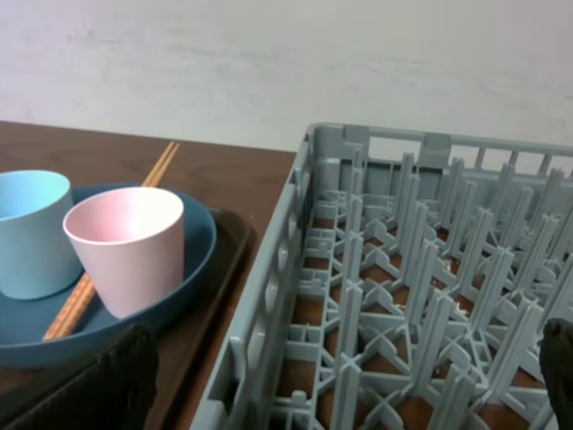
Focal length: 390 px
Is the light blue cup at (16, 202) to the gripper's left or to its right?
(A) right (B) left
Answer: B
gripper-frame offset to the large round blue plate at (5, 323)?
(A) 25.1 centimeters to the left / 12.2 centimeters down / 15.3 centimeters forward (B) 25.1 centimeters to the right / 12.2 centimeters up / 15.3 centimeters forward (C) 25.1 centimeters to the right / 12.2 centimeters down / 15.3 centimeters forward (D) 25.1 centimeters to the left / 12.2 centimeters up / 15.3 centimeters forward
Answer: A
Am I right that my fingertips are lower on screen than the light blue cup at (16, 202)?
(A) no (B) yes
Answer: B
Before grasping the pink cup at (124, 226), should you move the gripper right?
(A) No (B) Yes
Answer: A
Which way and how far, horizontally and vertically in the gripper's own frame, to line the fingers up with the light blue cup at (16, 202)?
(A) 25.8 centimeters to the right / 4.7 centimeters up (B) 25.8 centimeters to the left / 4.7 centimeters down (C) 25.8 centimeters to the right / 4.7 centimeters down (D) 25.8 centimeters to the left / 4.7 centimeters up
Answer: B
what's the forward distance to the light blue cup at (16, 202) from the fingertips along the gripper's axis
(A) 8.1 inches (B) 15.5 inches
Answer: A
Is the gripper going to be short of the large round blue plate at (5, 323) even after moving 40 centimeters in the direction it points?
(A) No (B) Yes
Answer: A
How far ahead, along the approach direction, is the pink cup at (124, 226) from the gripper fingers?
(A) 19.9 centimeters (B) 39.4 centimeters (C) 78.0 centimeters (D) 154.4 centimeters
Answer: A
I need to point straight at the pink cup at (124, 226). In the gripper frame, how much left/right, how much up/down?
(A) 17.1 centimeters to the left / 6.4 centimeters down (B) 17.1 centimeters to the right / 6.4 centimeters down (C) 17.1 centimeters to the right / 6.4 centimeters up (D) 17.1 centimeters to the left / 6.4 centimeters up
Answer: A
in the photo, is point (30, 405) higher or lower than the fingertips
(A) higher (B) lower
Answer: B
